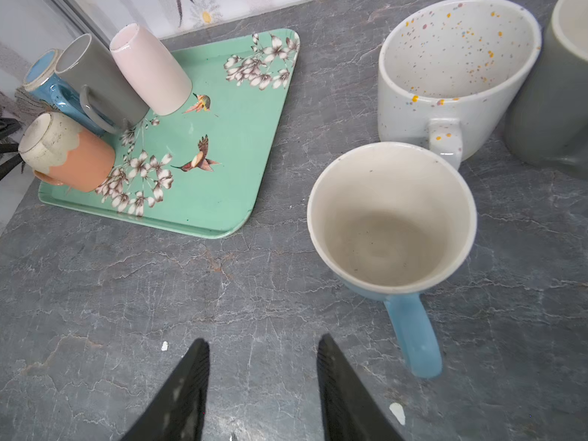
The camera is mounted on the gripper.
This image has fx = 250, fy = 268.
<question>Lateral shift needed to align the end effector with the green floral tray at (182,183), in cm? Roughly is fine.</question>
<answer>left by 10</answer>
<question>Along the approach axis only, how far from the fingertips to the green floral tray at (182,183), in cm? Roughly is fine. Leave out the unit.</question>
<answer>26</answer>
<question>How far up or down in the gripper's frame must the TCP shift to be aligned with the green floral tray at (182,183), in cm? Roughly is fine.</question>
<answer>down by 4</answer>
